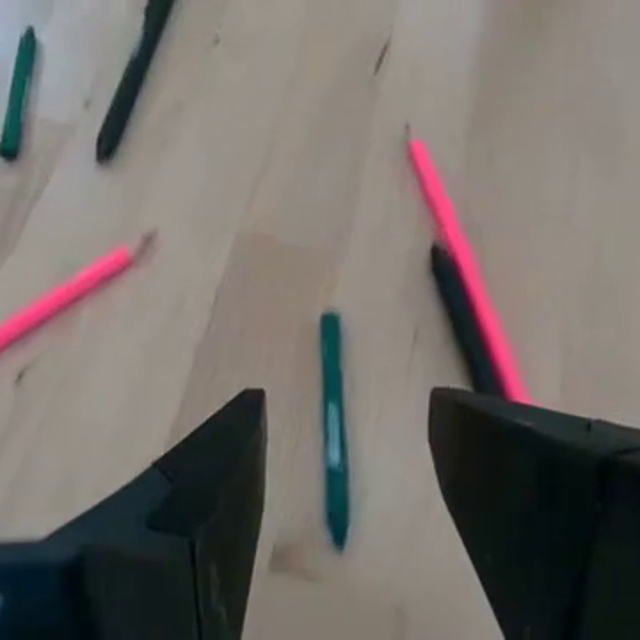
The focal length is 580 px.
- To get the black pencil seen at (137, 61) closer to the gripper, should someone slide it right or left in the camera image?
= right
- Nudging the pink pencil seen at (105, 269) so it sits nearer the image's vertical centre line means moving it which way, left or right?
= right
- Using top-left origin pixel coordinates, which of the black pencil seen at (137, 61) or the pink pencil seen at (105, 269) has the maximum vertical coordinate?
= the pink pencil
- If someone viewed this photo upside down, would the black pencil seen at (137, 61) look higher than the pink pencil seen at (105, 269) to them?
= no
